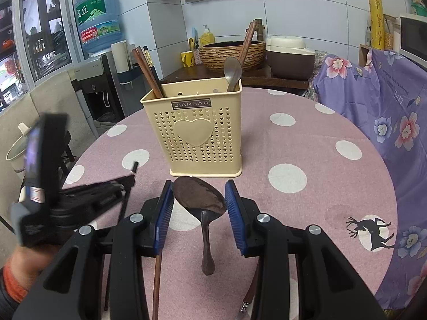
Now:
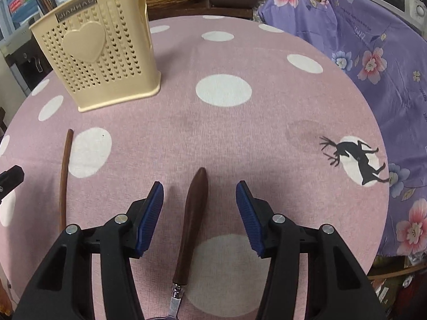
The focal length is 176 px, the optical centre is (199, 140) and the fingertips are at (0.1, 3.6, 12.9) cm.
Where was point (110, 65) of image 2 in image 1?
[210, 151]
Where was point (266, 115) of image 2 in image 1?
[314, 201]
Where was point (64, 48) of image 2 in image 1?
[174, 130]
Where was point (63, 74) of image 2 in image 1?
[167, 146]
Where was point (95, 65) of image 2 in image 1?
[197, 148]
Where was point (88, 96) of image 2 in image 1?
[183, 166]
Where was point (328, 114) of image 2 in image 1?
[357, 198]
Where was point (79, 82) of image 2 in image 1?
[179, 155]
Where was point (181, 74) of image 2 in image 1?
[257, 159]
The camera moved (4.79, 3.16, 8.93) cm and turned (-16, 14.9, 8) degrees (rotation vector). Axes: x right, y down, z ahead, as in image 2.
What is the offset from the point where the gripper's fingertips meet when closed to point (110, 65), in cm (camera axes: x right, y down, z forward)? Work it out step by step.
Match in image 1: (210, 151)
Lens distortion: too large to triangulate
Estimated depth ≈ 17.3 cm
Right of the camera ≈ -10.4 cm
Down from the camera ≈ -8.8 cm
Offset = (right, down, depth) - fingertips = (-10.4, -8.8, 17.3) - (0.1, 3.6, 12.9) = (-10.5, -12.4, 4.4) cm
Between the fingers? no
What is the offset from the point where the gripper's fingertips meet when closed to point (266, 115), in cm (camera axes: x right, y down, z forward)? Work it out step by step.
Match in image 1: (314, 201)
Lens distortion: too large to triangulate
Estimated depth ≈ 18.4 cm
Right of the camera ≈ 7.4 cm
Down from the camera ≈ -2.7 cm
Offset = (right, down, depth) - fingertips = (7.4, -2.7, 18.4) - (0.1, 3.6, 12.9) = (7.3, -6.3, 5.5) cm
Between the fingers? no
